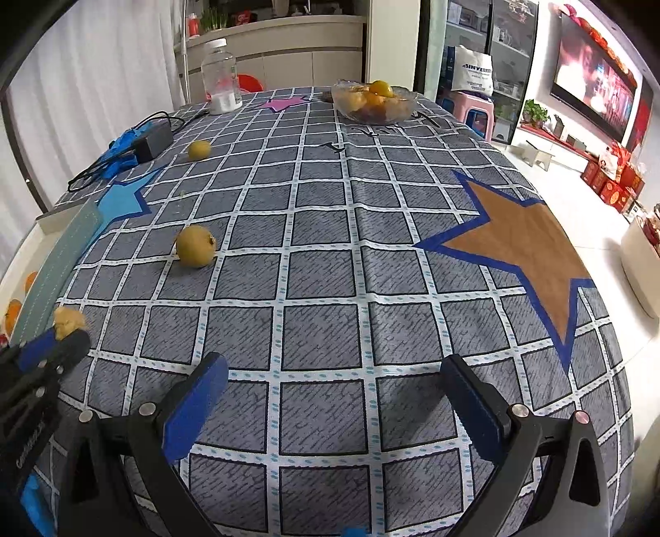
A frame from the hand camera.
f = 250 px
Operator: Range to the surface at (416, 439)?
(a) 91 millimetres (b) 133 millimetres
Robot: a
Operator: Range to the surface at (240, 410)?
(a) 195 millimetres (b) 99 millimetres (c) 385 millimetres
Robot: b
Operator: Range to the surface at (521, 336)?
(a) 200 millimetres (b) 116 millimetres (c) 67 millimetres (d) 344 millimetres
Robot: b
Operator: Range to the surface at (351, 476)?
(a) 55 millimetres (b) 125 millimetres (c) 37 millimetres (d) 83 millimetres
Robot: d
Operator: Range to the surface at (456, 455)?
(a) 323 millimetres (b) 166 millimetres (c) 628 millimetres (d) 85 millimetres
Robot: d
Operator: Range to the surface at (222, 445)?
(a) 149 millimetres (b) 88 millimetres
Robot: b
